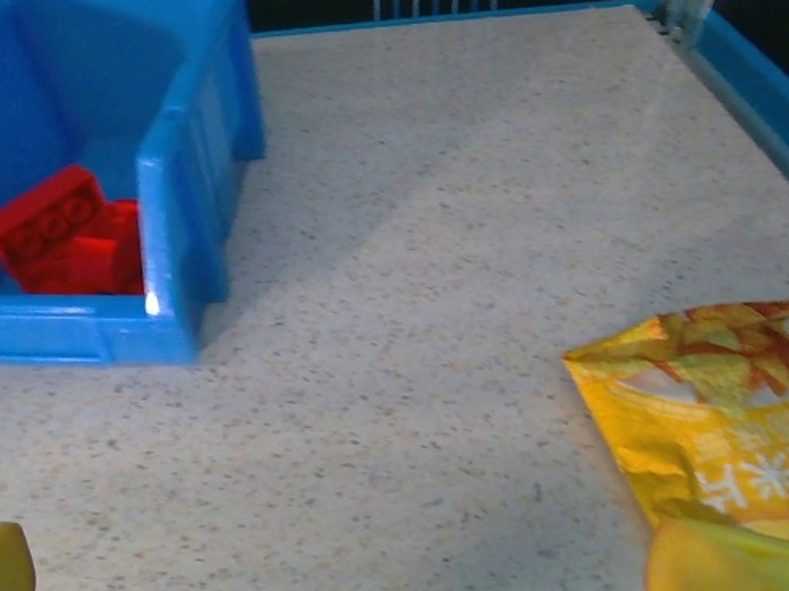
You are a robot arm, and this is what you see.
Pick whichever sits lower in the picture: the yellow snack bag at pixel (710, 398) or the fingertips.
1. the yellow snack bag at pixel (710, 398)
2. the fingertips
2

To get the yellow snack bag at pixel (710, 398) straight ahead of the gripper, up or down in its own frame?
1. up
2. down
2

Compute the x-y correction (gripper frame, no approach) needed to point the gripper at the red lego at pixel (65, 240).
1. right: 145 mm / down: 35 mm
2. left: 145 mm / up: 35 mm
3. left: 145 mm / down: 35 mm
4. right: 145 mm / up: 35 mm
3

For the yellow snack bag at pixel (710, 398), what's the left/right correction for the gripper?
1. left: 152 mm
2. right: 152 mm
2

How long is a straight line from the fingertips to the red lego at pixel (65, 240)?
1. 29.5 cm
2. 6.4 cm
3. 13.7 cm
1

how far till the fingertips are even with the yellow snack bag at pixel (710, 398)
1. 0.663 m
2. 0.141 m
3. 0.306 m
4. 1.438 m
2

